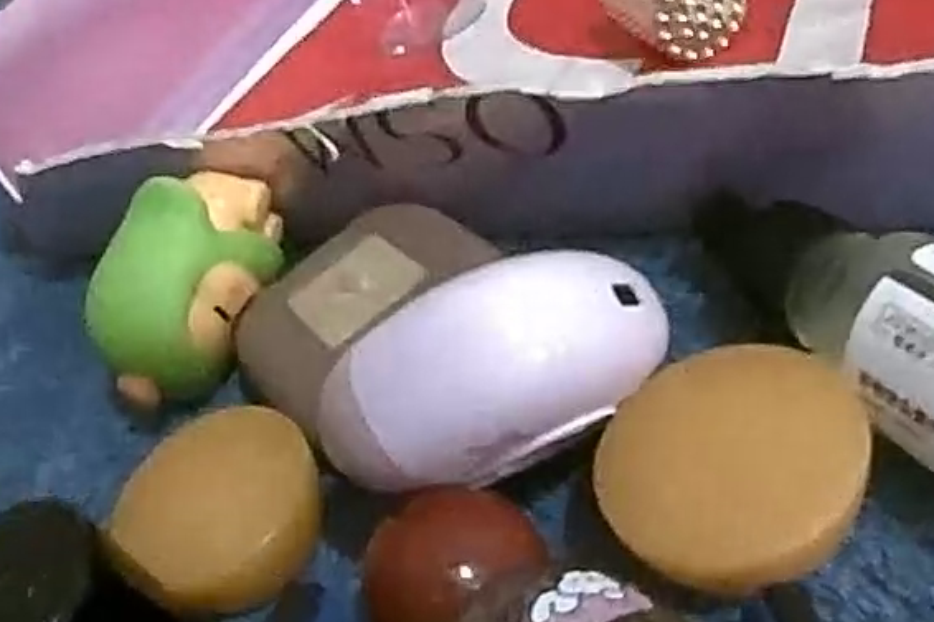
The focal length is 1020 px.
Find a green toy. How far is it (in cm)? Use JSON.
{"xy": [188, 258], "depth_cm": 18.9}
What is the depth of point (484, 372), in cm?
12.7
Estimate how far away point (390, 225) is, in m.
0.20
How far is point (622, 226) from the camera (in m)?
0.19
